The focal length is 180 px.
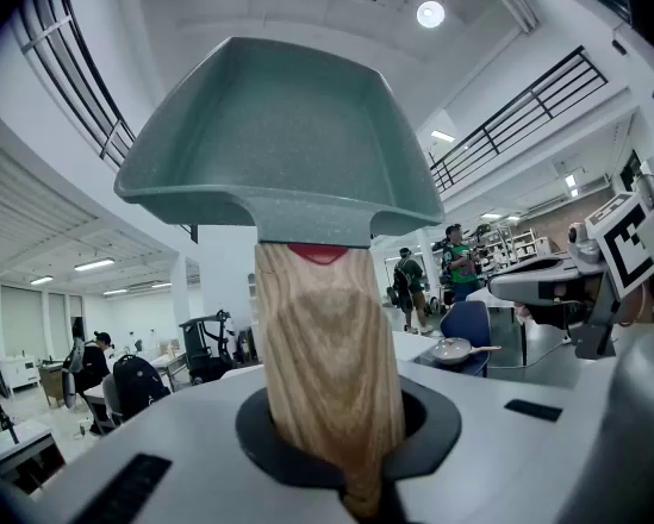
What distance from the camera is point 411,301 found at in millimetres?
3344

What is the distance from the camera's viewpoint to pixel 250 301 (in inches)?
146.59

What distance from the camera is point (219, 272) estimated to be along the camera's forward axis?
3.770 meters

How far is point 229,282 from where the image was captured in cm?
374.3

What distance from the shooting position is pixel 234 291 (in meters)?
3.715

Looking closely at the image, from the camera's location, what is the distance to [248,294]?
3.752 metres

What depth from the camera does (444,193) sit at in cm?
361.9
